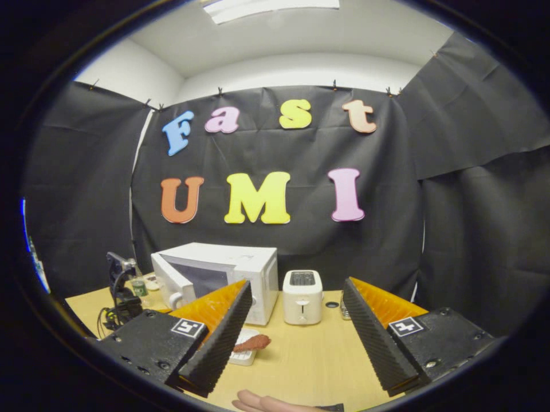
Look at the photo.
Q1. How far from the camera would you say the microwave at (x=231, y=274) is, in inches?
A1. 20.6 in

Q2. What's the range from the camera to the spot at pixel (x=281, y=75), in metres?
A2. 1.153 m

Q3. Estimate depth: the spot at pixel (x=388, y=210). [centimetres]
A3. 82.2 cm

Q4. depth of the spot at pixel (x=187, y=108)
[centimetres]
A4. 106.3 cm

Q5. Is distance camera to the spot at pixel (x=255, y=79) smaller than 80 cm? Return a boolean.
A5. false

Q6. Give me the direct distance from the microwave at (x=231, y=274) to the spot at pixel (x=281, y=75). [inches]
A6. 63.2 in

